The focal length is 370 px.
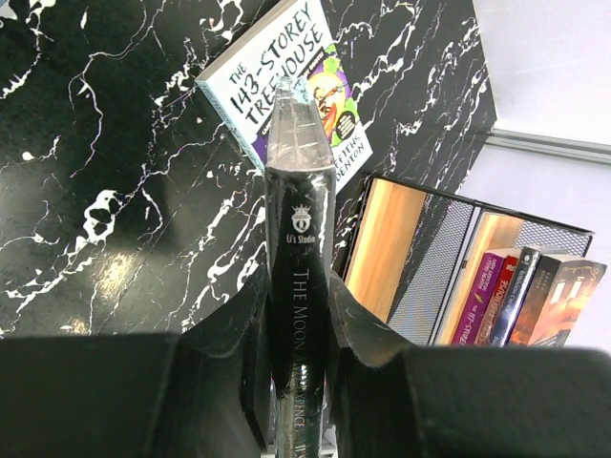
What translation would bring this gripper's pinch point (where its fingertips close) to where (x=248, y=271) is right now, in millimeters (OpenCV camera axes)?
(-62, 24, 263)

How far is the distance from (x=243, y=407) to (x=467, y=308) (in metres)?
0.436

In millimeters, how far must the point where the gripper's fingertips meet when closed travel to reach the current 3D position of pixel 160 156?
208

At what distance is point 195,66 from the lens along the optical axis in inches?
11.68

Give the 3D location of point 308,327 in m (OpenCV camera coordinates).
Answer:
(0.001, 0.027, 0.104)

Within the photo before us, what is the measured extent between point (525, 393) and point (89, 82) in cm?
29.8

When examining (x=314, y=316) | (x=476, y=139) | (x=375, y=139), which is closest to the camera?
(x=314, y=316)

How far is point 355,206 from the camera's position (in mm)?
512

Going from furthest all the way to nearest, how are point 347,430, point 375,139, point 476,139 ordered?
point 476,139, point 375,139, point 347,430

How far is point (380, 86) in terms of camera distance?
467 millimetres

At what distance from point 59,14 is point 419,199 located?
50.7 centimetres

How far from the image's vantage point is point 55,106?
0.241 metres

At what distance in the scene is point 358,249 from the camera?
0.528 meters

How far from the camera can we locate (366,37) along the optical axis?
421 millimetres

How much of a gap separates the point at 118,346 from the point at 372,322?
0.224ft

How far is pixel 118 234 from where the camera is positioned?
0.298 metres

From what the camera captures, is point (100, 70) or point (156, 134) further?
point (156, 134)

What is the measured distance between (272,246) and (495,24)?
0.655 m

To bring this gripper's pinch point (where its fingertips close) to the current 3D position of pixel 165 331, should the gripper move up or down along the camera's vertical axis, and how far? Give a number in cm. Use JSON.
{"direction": "down", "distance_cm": 7.7}

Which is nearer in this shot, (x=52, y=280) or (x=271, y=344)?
(x=271, y=344)

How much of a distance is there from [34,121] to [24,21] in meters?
0.057

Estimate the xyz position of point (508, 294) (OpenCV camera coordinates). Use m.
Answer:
(0.219, 0.067, 0.401)

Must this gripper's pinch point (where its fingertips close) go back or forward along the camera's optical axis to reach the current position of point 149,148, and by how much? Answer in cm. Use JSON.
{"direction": "forward", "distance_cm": 14.4}

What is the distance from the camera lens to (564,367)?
33 mm

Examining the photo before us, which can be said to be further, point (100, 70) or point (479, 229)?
point (479, 229)

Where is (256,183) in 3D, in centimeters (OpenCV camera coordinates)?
(-5.1, -5.0, 37.9)

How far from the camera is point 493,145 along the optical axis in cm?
80.1
